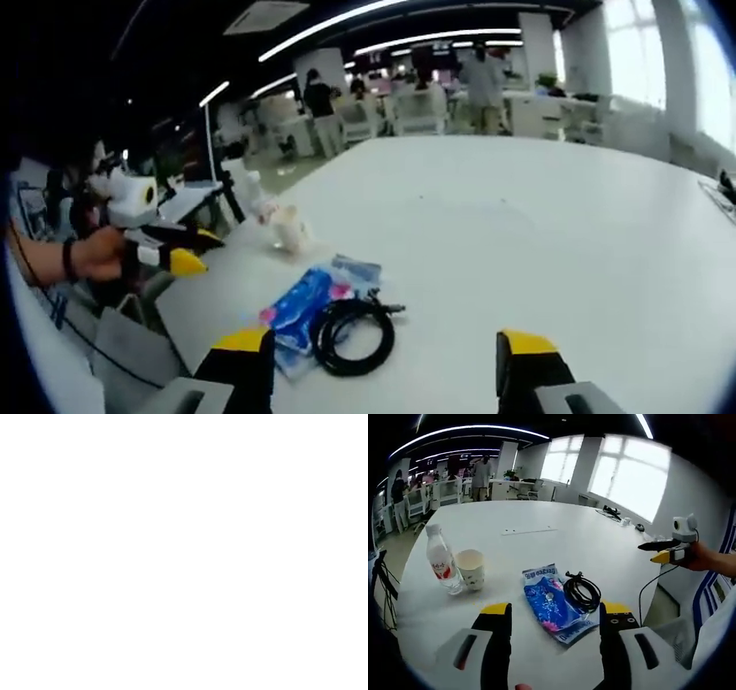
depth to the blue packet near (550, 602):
248 mm
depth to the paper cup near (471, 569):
191 mm
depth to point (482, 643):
41 mm
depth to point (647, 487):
1637 mm
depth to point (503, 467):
4187 mm
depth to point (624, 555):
590 mm
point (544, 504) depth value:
1023 mm
